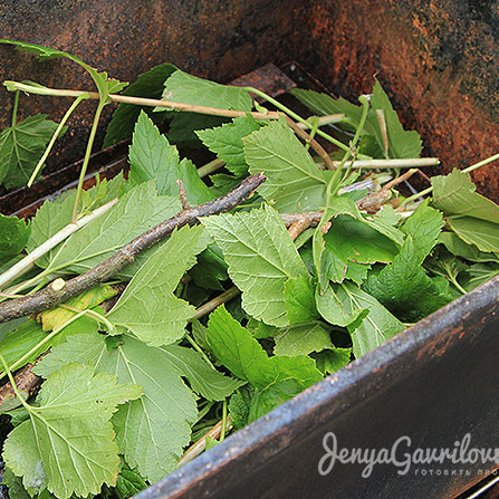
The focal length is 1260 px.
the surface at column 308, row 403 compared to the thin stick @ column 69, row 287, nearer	the surface at column 308, row 403
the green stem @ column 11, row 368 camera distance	71.2 cm
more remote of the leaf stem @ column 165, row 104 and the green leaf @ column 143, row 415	the leaf stem
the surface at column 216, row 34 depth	94.3 cm
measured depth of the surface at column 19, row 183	88.3 cm
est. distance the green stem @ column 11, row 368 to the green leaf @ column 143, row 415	8.2 cm
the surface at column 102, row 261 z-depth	77.0 cm
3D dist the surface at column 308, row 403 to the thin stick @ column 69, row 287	21.0 cm
